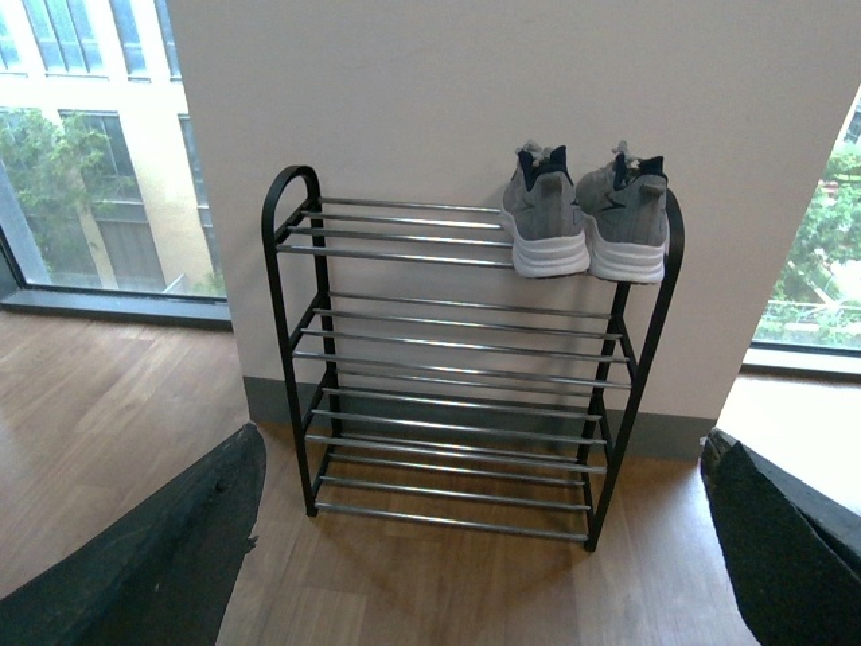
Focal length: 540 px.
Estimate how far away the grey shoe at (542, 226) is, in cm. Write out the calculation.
True size ≈ 13.9 cm
Edges: (523, 147), (555, 275)
Size in the image = √((555 − 523)² + (275 − 147)²) = 132 px
Distance from the camera = focal length × true size / size in the image = 540 × 13.9 / 132 = 56.9 cm
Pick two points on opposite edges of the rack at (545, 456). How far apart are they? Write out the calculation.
True size ≈ 48.6 cm
Edges: (278, 345), (647, 372)
Size in the image = √((647 − 278)² + (372 − 345)²) = 370 px
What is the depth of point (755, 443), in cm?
103.4
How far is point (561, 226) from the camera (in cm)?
56.0
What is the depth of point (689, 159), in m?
0.706
